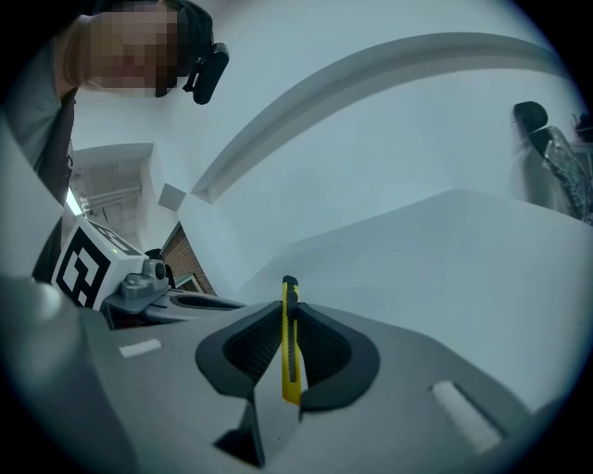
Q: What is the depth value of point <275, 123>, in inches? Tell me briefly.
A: 28.3 inches from the camera.
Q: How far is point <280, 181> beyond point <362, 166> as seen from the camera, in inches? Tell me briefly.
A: By about 8.8 inches.
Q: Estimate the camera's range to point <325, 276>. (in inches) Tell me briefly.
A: Roughly 14.5 inches from the viewpoint.
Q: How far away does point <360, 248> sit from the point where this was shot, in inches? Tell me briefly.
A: 16.6 inches, roughly.
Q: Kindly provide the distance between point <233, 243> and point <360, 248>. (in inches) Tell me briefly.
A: Roughly 44.5 inches in a straight line.
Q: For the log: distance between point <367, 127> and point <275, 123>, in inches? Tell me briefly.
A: Roughly 20.7 inches.
